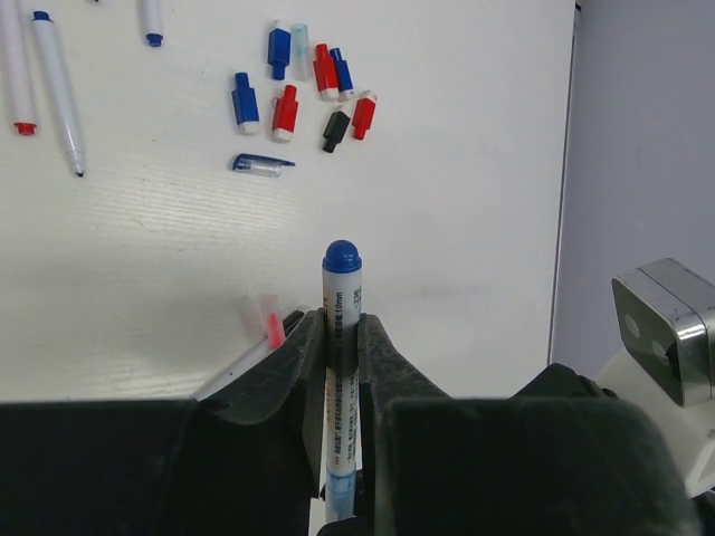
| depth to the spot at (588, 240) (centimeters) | 66.6 |
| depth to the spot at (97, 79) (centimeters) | 24.9 |
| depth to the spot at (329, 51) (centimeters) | 34.5 |
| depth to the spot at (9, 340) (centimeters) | 23.1 |
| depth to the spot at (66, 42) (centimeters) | 23.8 |
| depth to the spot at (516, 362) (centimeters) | 58.7 |
